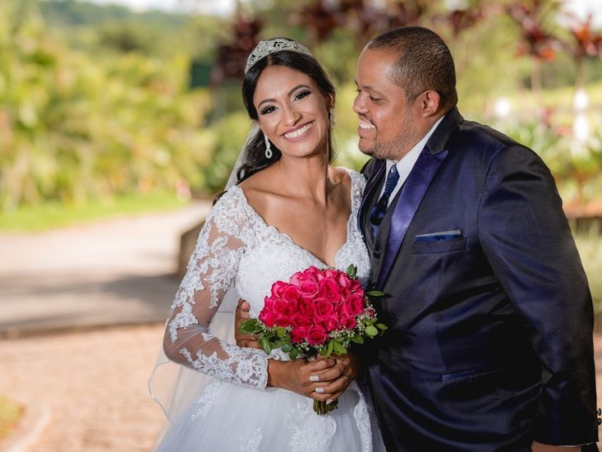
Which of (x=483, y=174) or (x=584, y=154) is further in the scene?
(x=584, y=154)

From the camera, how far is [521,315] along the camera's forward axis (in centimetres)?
226

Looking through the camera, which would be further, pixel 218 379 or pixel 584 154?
pixel 584 154

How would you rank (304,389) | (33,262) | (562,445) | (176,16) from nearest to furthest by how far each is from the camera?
(562,445) < (304,389) < (33,262) < (176,16)

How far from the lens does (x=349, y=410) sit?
3064 millimetres

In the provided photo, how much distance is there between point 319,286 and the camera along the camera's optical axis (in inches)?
98.8

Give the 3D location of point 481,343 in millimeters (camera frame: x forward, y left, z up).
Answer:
(2406, -548, -355)

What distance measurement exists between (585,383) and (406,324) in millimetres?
551

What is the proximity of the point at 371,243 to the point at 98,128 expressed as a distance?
79.0 feet

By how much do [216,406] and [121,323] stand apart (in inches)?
255

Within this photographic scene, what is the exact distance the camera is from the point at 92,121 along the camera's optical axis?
82.6 ft

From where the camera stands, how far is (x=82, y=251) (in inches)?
634

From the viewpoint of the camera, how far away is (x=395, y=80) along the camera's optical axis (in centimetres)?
250

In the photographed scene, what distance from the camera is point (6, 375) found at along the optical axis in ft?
23.8

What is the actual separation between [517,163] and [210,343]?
4.18 ft

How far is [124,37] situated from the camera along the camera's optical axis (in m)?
57.8

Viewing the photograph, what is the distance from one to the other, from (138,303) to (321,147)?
7705 millimetres

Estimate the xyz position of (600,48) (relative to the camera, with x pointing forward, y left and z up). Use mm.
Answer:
(10400, -3918, 2325)

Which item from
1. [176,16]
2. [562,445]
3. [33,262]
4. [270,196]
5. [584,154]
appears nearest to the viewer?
[562,445]

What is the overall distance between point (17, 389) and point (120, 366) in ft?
3.32

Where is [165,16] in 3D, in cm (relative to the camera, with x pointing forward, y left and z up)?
(7434, 1283, 1987)

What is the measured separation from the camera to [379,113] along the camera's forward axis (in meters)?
2.56
